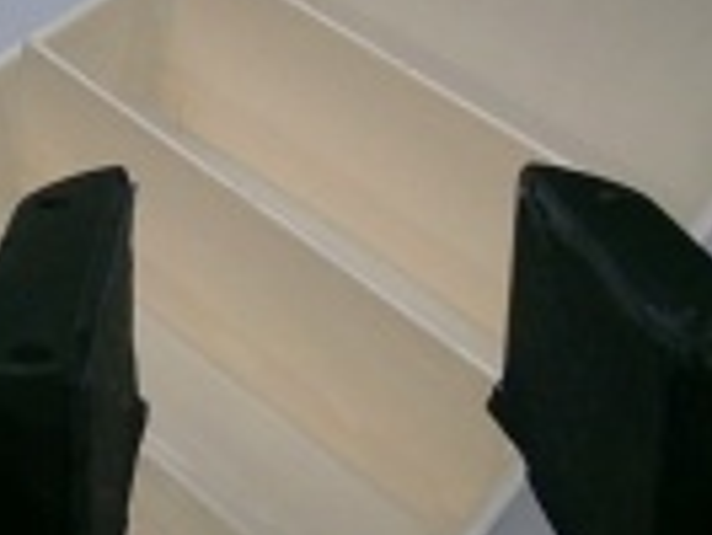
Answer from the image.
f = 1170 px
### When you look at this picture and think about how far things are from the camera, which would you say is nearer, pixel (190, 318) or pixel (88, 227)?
Pixel (88, 227).

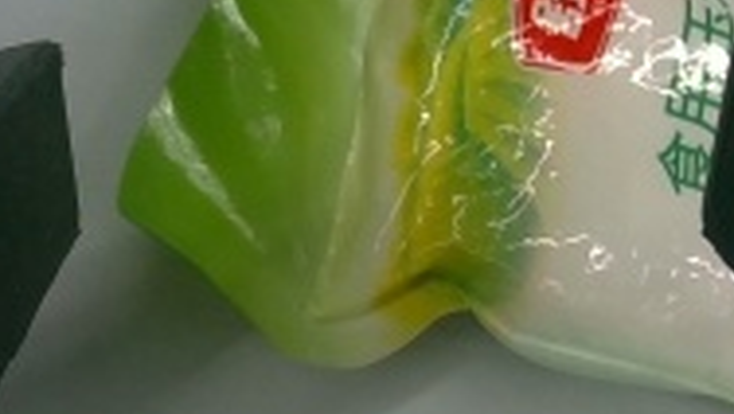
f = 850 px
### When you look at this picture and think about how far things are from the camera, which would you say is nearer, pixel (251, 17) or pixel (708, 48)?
Pixel (251, 17).

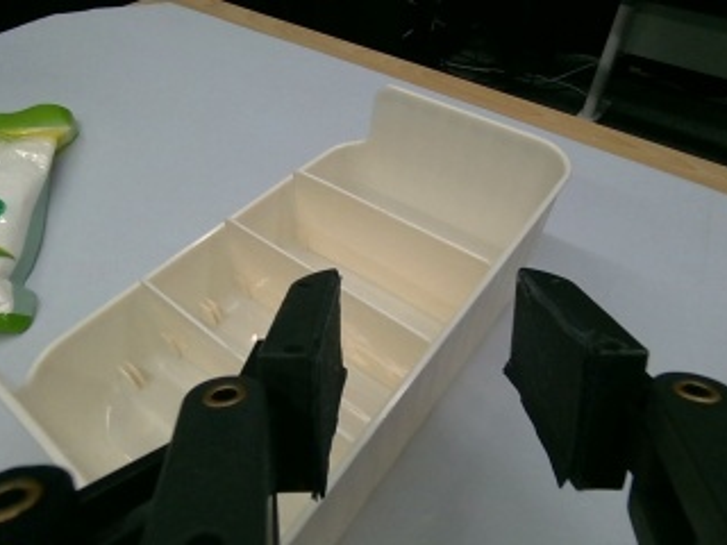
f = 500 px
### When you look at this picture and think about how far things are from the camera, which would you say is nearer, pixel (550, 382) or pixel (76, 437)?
Pixel (550, 382).

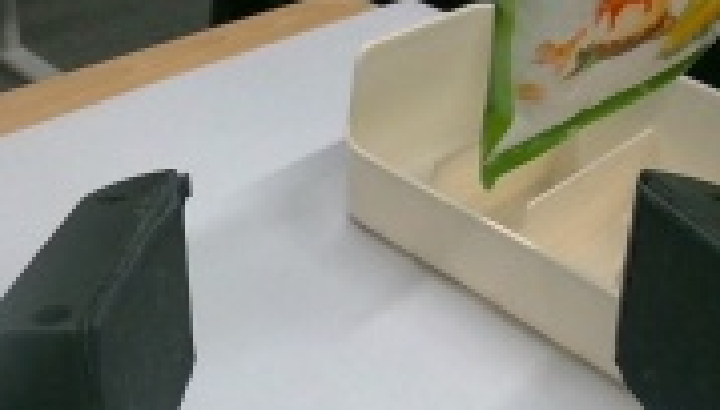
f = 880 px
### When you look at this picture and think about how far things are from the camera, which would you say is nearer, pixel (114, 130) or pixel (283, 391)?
Pixel (283, 391).

